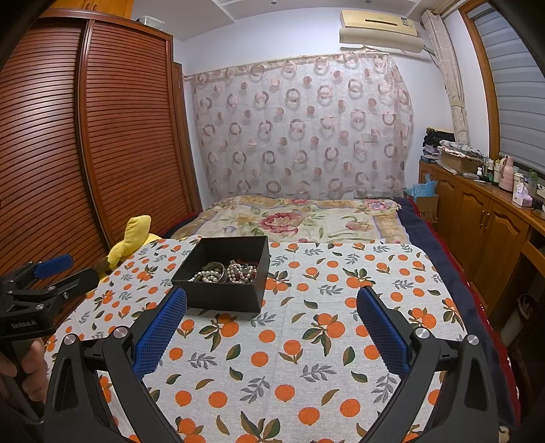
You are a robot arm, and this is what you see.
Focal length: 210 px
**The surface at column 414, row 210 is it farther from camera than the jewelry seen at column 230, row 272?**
yes

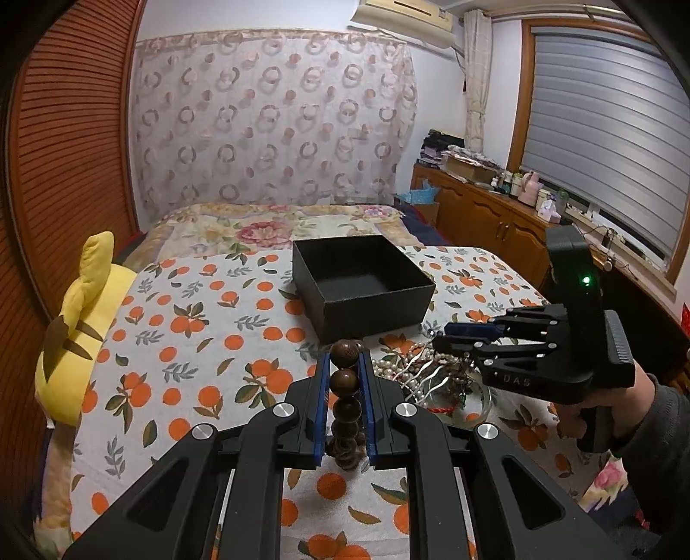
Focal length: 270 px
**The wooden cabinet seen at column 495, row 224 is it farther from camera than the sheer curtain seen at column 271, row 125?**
no

